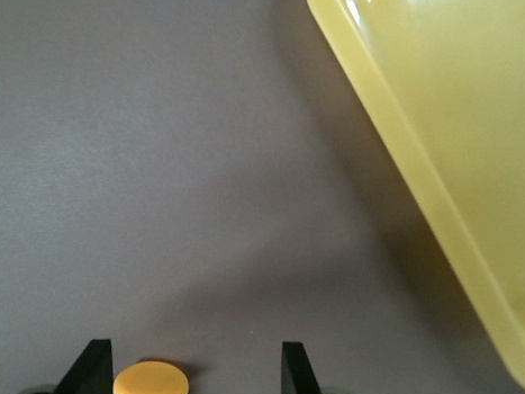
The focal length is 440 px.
**Question:** What is the fingertip distance to the orange-yellow cap? Tell me briefly.
**Answer:** 7.3 centimeters.

**Question:** What is the fingertip distance to the yellow tray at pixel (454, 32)? Tell me briefly.
**Answer:** 20.2 centimeters.

